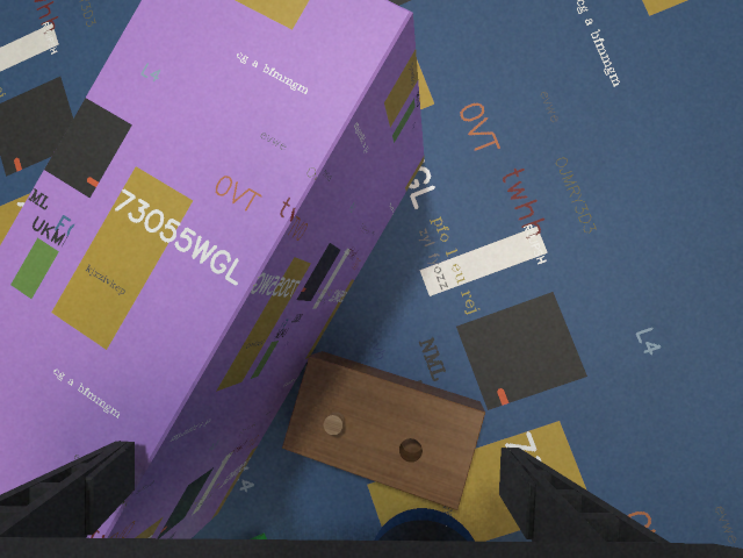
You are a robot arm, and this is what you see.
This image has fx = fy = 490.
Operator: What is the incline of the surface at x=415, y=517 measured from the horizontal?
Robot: 90 deg
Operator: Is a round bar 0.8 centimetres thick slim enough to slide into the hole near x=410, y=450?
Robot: Yes
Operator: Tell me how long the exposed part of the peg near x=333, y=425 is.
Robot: 0.8 centimetres
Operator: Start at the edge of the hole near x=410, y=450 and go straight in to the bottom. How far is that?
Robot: 1.5 centimetres
